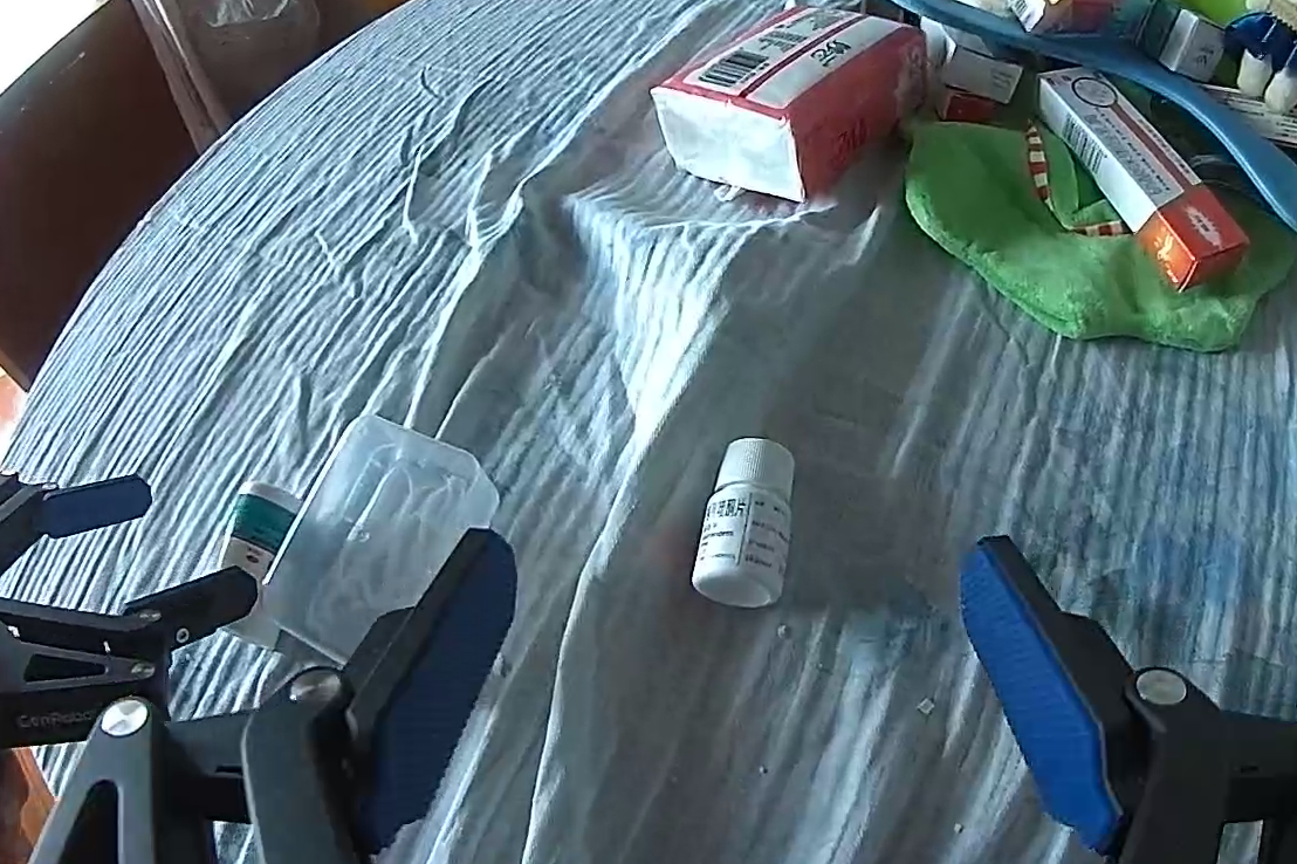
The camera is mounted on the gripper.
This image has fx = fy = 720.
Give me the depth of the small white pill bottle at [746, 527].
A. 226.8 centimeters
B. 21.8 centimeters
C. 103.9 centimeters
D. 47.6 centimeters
B. 21.8 centimeters

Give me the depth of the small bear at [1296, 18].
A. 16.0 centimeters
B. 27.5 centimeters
B. 27.5 centimeters

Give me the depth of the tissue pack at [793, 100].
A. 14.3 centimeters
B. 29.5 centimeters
B. 29.5 centimeters

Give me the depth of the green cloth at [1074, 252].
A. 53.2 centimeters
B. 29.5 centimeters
B. 29.5 centimeters

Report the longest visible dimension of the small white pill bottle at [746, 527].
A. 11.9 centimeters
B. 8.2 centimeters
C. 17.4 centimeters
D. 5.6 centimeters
D. 5.6 centimeters

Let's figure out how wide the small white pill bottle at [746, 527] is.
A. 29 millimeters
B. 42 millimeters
A. 29 millimeters

